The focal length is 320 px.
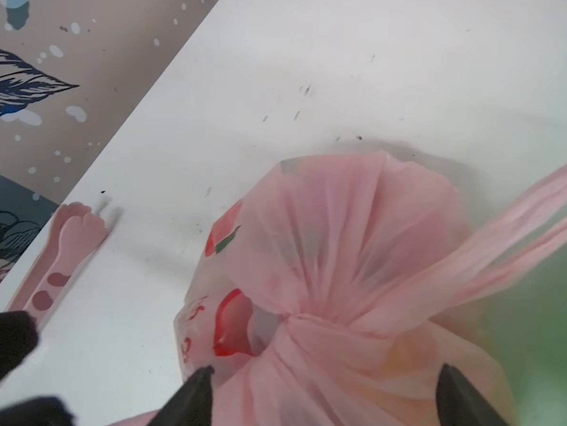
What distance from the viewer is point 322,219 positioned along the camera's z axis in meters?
0.19

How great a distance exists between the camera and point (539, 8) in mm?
331

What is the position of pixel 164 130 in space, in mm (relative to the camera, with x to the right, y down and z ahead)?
(-152, -102, 444)

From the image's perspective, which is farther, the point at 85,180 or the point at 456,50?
the point at 85,180

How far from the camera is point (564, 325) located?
0.715 ft

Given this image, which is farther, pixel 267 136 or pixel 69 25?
pixel 69 25

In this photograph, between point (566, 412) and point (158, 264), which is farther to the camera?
point (158, 264)

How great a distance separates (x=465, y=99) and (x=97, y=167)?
0.46 metres

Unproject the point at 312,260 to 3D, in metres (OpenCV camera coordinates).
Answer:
(0.017, 0.024, 0.178)

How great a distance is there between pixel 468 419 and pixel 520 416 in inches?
8.05

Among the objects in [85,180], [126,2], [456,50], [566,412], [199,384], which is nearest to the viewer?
[199,384]

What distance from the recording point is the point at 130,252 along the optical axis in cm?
38.1

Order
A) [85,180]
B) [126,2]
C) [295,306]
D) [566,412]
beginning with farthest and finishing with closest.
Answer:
[126,2], [85,180], [566,412], [295,306]

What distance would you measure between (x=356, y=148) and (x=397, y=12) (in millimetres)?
207

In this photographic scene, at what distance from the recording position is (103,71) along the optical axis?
0.51m

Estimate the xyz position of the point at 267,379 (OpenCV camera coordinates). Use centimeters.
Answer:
(-0.6, 7.1, 15.4)

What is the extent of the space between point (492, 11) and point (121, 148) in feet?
1.63

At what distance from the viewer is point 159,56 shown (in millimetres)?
564

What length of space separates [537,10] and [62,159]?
2.128ft

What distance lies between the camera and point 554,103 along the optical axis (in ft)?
0.93

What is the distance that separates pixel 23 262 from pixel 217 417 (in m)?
0.38

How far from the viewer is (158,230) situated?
14.93 inches

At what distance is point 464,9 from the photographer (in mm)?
366
